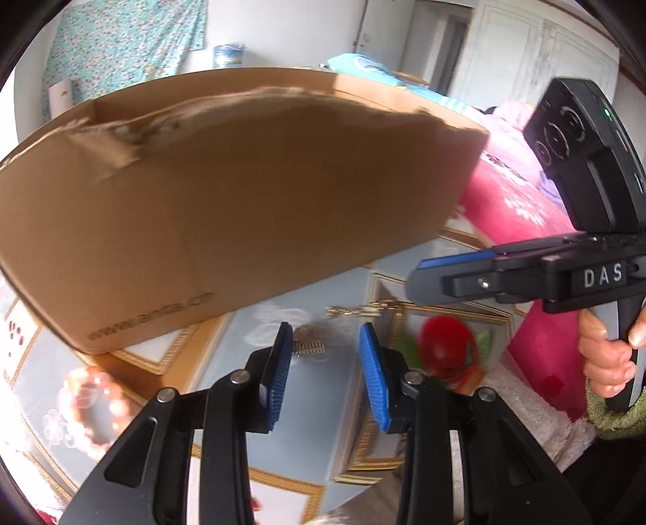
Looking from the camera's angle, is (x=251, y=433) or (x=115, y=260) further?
(x=251, y=433)

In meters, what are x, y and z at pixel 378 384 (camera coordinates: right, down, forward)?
(0.020, 0.040, 0.082)

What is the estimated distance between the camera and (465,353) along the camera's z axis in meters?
0.139

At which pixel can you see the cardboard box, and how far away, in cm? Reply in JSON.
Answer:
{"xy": [242, 210], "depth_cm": 9.0}

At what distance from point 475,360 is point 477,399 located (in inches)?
3.46

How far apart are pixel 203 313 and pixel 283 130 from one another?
99 millimetres

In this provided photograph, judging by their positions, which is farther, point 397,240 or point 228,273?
point 397,240

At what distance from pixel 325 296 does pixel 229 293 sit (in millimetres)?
59

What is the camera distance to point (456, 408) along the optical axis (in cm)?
6.7

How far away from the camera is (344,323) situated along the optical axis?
0.467 feet

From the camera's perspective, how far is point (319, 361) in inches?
4.88

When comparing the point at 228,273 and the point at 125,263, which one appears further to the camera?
the point at 228,273

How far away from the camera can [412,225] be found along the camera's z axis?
17.2 centimetres

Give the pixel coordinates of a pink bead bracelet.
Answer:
[91, 400]

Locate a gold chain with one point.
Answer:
(363, 310)

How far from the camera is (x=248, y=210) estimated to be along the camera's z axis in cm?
9.1

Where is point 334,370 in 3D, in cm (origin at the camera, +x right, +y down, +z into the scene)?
(0.6, 5.1, 12.2)

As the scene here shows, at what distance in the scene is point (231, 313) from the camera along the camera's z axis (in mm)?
133

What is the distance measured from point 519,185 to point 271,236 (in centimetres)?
52.1

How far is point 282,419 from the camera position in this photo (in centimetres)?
10.0

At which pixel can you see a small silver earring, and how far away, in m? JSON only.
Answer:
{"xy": [309, 343], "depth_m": 0.130}
